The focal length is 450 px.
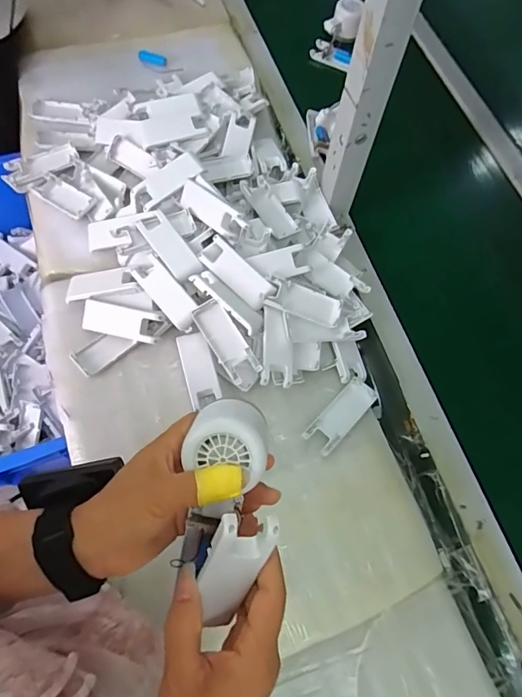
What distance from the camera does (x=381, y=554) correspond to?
49.3 centimetres

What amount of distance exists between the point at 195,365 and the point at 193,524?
255 millimetres

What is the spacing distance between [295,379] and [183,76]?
1.883 feet

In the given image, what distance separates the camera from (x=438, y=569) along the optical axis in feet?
1.614

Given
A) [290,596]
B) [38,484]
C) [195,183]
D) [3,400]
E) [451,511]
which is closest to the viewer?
[38,484]

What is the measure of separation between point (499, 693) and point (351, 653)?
15.3 cm

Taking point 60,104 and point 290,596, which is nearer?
point 290,596

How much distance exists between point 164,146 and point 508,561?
68.3 cm

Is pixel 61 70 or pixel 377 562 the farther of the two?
pixel 61 70

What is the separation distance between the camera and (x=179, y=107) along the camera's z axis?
2.187 ft

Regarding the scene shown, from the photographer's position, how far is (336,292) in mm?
598

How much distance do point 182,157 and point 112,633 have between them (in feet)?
1.778

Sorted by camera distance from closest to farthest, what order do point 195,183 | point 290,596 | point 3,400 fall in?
point 290,596, point 195,183, point 3,400

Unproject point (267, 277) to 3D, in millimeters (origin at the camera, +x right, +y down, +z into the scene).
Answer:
(8, -88, 561)

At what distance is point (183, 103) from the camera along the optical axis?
0.669 m

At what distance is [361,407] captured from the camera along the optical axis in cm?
55.7

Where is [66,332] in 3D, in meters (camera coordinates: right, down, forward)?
(-0.247, -0.020, 0.574)

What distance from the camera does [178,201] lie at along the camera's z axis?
0.609 metres

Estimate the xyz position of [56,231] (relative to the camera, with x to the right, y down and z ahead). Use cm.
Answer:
(-28.5, -16.3, 63.1)

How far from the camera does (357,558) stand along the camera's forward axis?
48.8 cm

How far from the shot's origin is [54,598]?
1.174 ft

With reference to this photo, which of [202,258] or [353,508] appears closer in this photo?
[353,508]

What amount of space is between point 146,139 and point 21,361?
1.265ft
